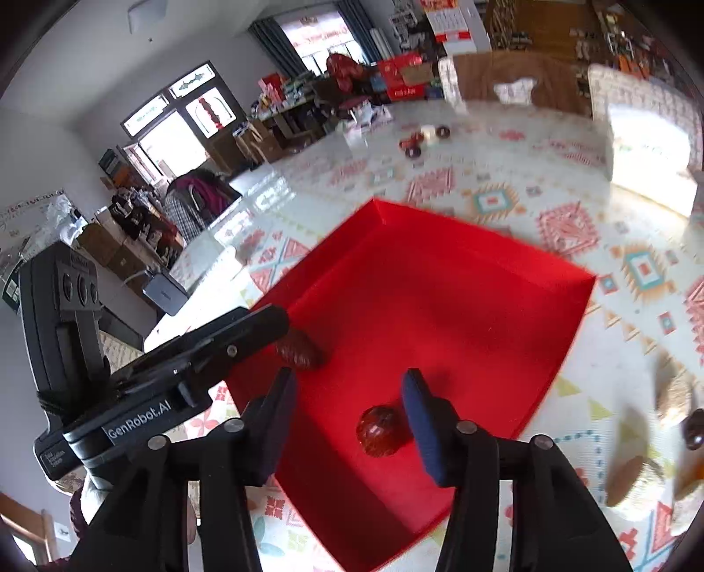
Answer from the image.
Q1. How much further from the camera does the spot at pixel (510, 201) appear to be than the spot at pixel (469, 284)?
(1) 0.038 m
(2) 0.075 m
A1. (1)

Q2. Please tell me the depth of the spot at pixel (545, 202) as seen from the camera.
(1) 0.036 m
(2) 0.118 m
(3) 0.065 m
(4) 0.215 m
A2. (4)

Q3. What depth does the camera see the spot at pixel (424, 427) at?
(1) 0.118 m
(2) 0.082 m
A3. (2)

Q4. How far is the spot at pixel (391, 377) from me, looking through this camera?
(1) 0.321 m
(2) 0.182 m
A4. (2)

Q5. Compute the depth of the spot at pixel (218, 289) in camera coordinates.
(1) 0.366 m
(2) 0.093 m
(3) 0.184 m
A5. (1)

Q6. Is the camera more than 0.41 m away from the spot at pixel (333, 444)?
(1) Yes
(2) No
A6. (2)

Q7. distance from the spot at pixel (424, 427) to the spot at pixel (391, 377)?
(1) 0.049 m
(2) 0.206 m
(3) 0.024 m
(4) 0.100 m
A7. (4)

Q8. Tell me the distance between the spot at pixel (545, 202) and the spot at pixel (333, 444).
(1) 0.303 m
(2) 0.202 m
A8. (1)

